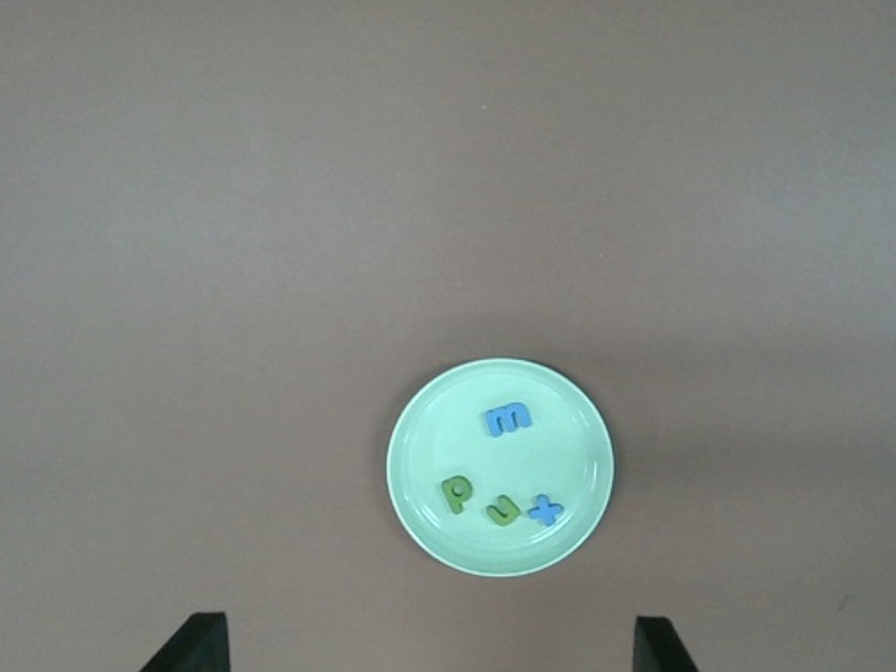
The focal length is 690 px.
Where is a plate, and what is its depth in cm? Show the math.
Pixel: (501, 458)
Endpoints: (387, 467), (613, 467)
Apparent span = 613 - 387 = 226 px
True span ≈ 20.0 cm
Distance from the camera = focal length * true span / apparent span = 690 * 20.0 / 226 = 61.1 cm
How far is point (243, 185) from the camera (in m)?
0.59
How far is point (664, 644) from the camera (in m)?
0.13
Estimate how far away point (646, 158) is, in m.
0.59
